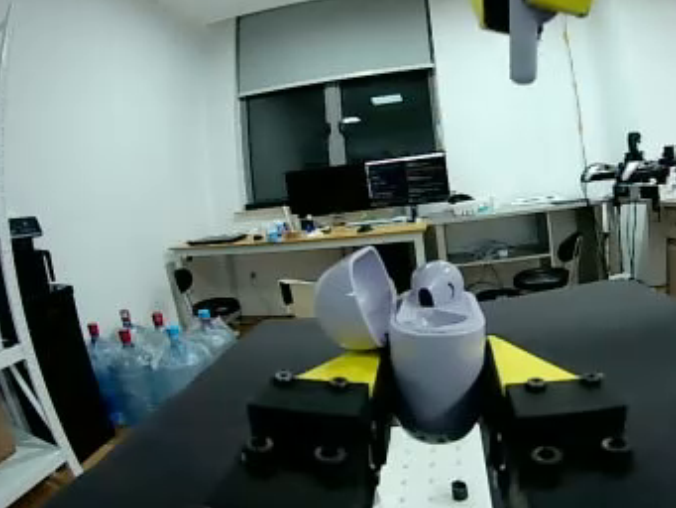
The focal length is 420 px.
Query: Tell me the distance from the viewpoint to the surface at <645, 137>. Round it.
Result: From where the picture was taken, the surface at <645, 137> is about 88 in away.
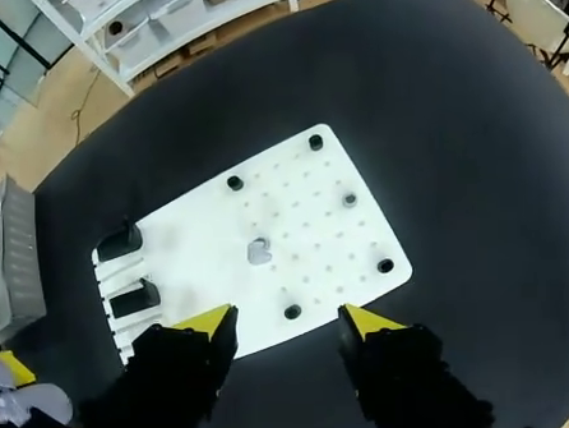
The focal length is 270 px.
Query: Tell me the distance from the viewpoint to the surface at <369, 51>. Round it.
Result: From where the picture was taken, the surface at <369, 51> is about 10 in away.
